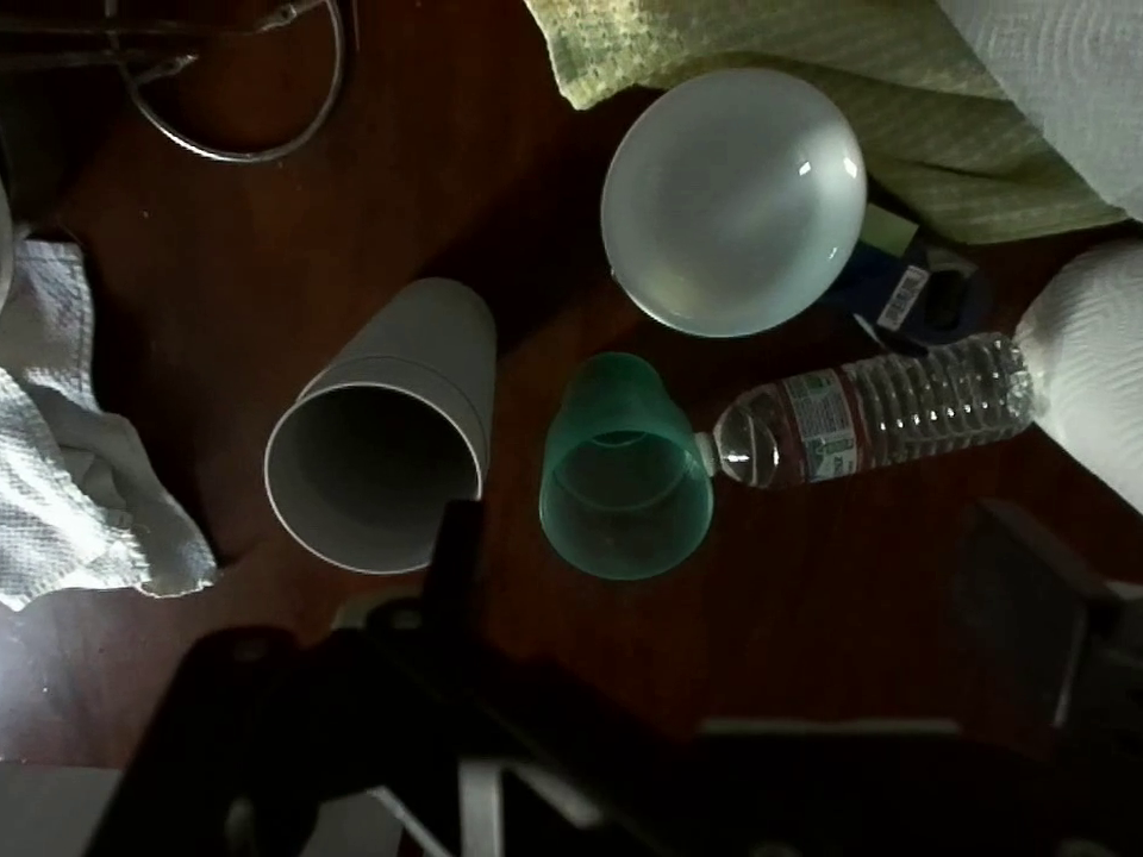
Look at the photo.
Operator: Which way, left or right, is the correct direction to pan the camera to centre the cup?
Robot: left
Operator: Compared with the spot now at the image centre, does the cup slip out of the picture later or earlier when the camera turns right?
Robot: earlier
